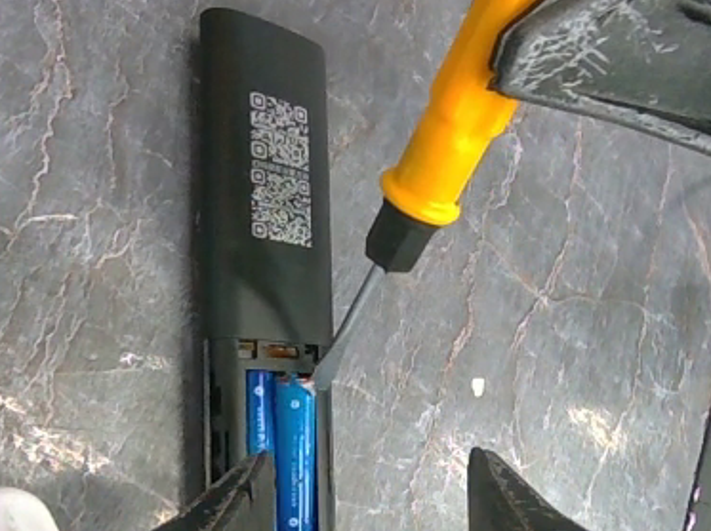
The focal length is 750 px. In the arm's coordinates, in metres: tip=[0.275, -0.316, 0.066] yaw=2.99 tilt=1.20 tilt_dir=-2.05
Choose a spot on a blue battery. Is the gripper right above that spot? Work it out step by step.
Blue battery: at (294, 396)
Spot straight below the gripper: (224, 487)
Error right in the image ≈ 0.012 m
Error up in the image ≈ 0.024 m
Image right, in the arm's axes = (cos(yaw), sin(yaw)) = (cos(2.99), sin(2.99)) = (-0.989, 0.151)
Image up, in the arm's axes = (-sin(yaw), cos(yaw)) = (-0.151, -0.989)
Move = error right × image right + error up × image up = 0.012 × (-0.989, 0.151) + 0.024 × (-0.151, -0.989) = (-0.015, -0.022) m
New position = tip + move = (0.275, -0.316) + (-0.015, -0.022) = (0.260, -0.338) m
Length of the move = √((-0.015)² + (-0.022)²) = 0.027 m
Lined up (within 0.02 m)? 0.027 ≥ 0.02, so no
